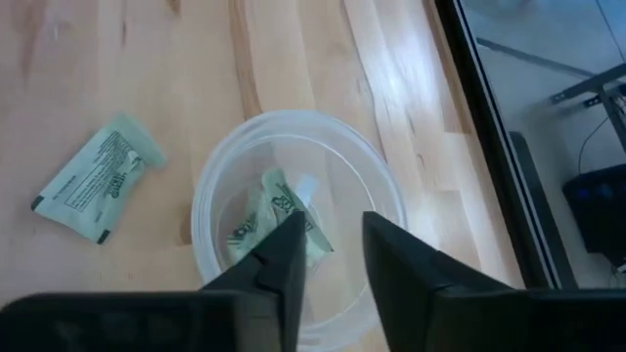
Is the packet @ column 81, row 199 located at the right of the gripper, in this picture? No
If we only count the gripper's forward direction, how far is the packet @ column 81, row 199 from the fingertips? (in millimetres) 33 millimetres or so.
